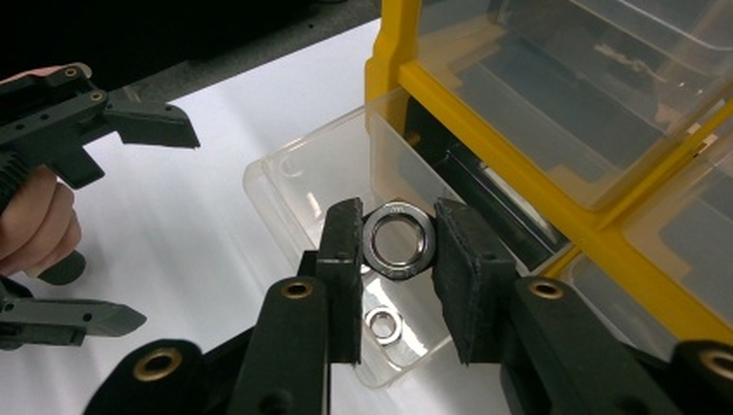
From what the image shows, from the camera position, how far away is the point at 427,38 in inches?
6.95

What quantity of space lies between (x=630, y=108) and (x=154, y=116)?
7.90 inches

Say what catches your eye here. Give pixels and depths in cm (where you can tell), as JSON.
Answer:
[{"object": "steel nut", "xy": [400, 268], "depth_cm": 8.7}, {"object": "drawer", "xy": [294, 182]}]

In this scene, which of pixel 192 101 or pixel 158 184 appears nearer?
pixel 158 184

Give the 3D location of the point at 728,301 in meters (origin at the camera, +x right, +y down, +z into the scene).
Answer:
(0.114, 0.029, 0.117)

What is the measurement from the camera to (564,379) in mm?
50

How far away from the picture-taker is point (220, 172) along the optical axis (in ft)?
1.006

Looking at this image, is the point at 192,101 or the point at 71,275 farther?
the point at 192,101

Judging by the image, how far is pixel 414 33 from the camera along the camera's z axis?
179 millimetres

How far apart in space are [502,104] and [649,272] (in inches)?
3.27

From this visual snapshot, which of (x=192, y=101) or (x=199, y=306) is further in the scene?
(x=192, y=101)

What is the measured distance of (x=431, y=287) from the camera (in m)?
0.253

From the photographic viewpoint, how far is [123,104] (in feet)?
0.616

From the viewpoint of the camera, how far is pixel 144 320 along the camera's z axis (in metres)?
0.147

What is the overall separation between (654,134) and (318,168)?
0.148 meters

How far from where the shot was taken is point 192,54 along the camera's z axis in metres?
1.115

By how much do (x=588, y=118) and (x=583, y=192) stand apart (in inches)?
1.15

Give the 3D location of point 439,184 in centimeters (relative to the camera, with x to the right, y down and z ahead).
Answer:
(3.6, -1.2, 18.0)
